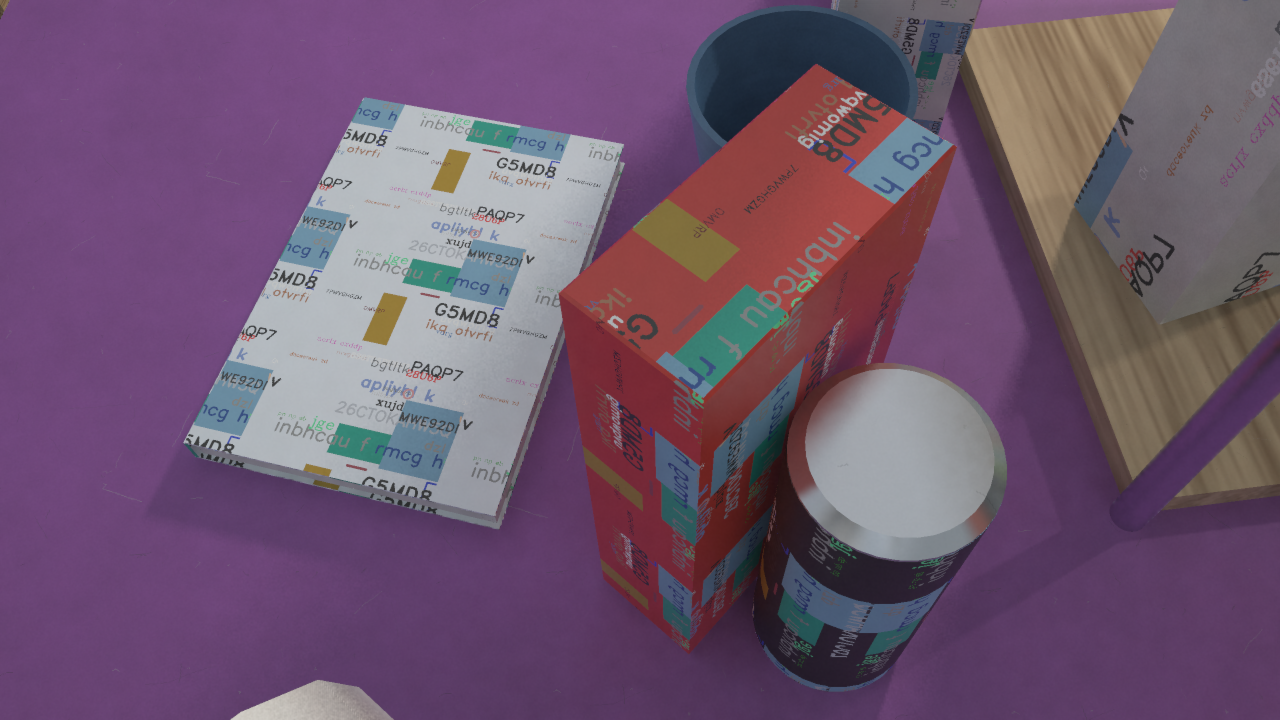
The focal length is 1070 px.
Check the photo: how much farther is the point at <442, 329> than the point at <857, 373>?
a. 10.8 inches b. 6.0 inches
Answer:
b
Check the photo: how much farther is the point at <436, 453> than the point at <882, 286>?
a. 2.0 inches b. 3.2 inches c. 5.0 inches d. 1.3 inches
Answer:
c
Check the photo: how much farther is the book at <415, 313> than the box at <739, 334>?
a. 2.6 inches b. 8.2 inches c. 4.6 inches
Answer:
b
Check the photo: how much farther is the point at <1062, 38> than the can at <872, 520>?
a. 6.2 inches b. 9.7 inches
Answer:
b
